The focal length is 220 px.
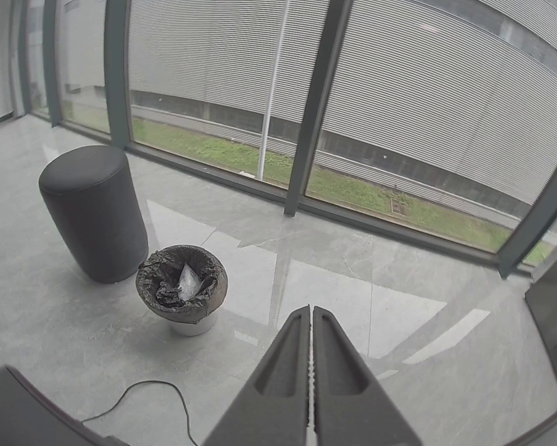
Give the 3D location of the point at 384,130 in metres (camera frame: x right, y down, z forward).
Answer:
(0.504, -0.439, 0.912)

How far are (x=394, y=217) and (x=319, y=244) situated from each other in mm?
508

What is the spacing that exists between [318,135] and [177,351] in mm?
1079

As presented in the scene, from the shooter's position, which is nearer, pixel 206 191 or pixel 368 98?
pixel 368 98

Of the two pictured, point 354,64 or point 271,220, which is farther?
point 271,220

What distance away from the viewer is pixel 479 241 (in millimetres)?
1068

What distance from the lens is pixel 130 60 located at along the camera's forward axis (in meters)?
1.153

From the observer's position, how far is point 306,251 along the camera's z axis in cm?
106.7

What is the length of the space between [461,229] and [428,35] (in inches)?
43.01

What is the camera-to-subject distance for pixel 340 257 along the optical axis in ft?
3.488

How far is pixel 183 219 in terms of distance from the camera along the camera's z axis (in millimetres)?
1129

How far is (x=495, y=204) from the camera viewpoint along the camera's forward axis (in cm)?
89.1

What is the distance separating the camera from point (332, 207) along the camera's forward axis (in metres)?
1.276

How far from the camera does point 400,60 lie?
686mm

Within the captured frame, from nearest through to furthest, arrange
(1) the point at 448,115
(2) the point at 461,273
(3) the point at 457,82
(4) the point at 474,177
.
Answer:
(3) the point at 457,82
(1) the point at 448,115
(4) the point at 474,177
(2) the point at 461,273

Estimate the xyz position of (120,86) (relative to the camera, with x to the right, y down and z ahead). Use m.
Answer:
(-1.202, -0.946, 1.257)

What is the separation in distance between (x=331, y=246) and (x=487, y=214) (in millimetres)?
969

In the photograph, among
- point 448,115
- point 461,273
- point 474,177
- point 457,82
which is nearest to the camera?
point 457,82

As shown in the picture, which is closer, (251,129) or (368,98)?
(368,98)

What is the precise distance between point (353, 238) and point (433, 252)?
53.9 cm

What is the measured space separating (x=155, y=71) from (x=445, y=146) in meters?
1.784

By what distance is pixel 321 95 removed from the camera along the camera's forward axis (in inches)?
32.19

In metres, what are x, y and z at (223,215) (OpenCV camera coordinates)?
(-0.296, -0.035, 1.190)
